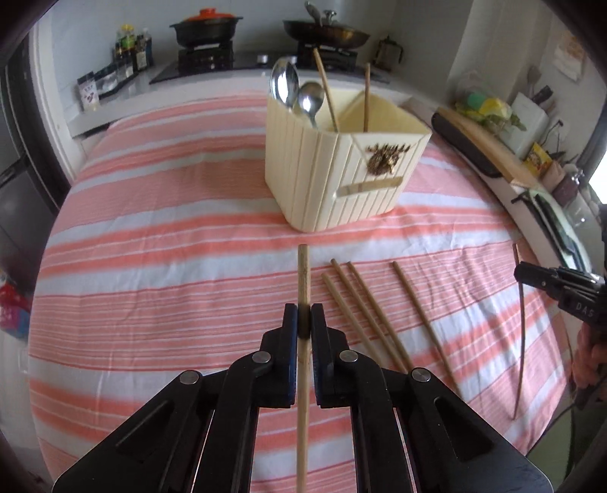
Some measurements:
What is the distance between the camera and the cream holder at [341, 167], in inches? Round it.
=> It's roughly 8in from the lens.
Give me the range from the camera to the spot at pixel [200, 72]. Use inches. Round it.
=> The camera is 18in from the spot at pixel [200, 72].
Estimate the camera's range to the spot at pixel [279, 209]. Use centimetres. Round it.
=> The depth is 28cm.
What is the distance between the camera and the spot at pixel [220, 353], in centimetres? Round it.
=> Depth: 18cm.
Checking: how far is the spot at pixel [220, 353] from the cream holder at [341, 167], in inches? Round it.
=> It's about 8in.
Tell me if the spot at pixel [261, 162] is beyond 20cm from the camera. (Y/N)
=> Y
